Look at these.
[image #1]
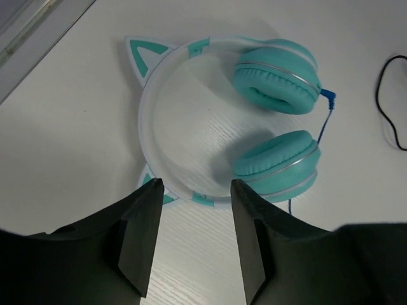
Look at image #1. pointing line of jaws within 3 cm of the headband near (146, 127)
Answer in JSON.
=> {"value": false}
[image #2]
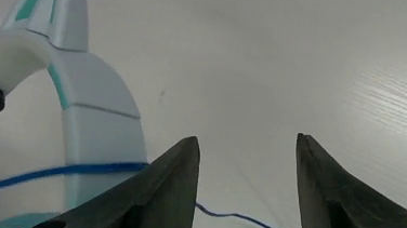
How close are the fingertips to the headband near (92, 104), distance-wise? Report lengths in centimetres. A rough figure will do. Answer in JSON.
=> {"value_cm": 5}
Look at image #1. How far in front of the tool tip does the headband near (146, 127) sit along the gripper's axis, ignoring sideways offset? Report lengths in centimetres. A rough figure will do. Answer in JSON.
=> {"value_cm": 9}
